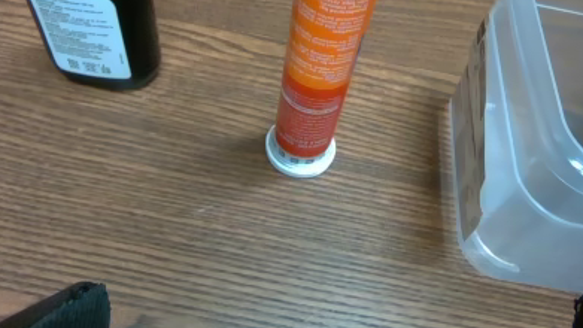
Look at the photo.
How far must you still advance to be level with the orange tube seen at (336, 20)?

The along-axis distance from the fingertips to the orange tube seen at (336, 20) works out to 87 mm.

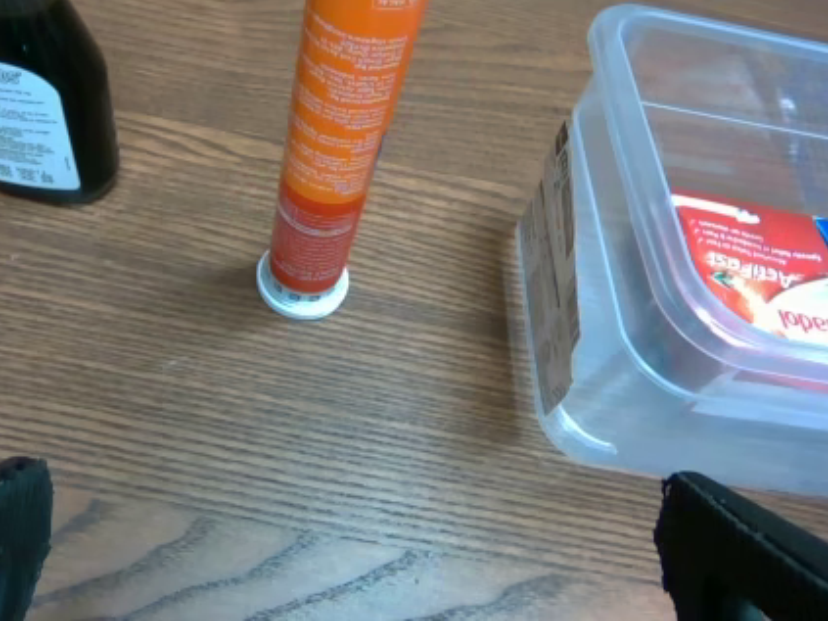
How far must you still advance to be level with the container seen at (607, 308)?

The along-axis distance from the fingertips to the container seen at (607, 308) works out to 79 mm.

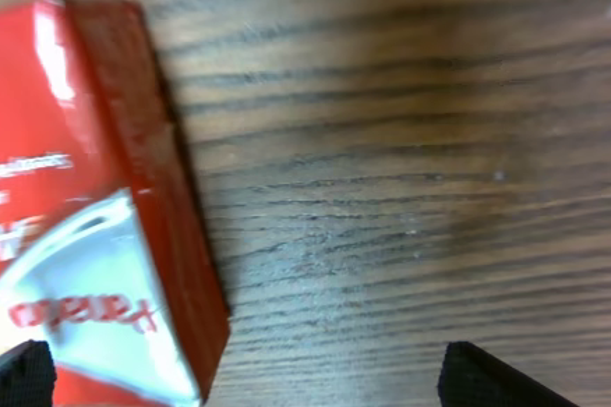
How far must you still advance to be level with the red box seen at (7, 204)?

The along-axis distance from the fingertips to the red box seen at (7, 204) works out to 9 mm.

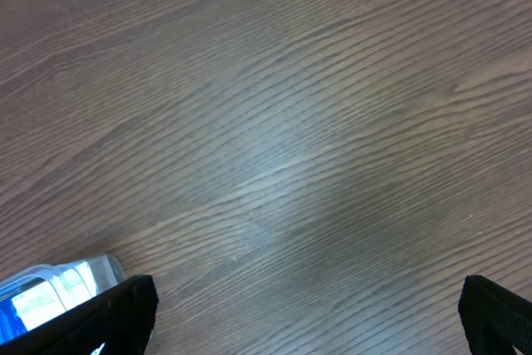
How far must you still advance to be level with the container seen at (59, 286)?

The along-axis distance from the fingertips to the container seen at (59, 286) works out to 165 mm.

